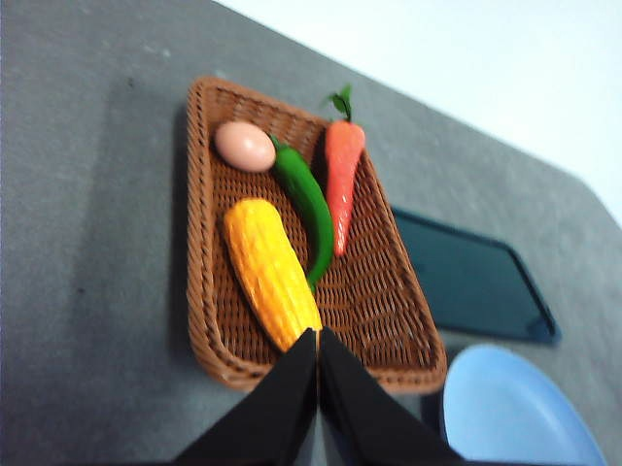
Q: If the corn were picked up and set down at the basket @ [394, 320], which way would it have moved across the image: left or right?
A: right
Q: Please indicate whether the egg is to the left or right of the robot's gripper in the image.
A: left
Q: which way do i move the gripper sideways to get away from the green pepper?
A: right
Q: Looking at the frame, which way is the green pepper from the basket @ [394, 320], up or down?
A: up
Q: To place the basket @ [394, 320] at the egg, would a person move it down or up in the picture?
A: up
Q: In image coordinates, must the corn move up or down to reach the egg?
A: up
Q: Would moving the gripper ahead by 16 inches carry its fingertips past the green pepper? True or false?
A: true
